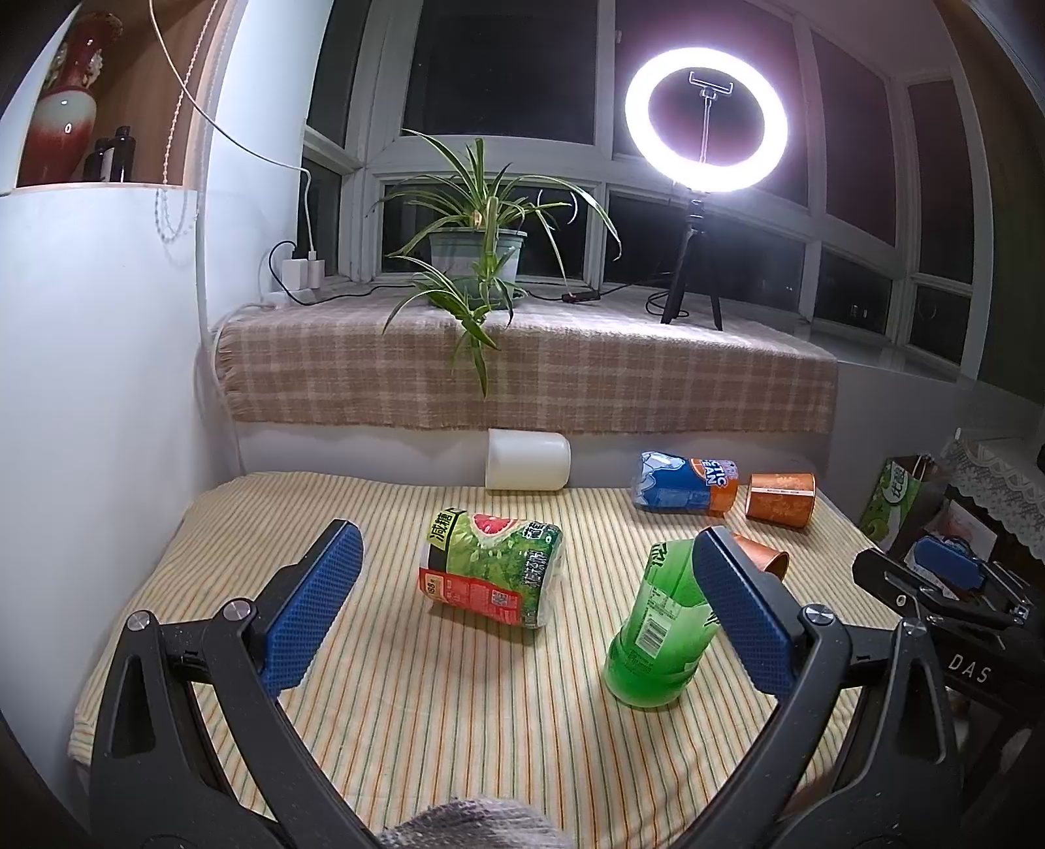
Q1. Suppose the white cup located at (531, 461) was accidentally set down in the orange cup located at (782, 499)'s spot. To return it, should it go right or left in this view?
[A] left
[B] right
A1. A

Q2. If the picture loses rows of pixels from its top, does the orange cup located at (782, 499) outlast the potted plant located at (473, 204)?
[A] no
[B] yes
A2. B

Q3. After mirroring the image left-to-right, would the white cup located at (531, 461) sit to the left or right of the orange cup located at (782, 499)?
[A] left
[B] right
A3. B

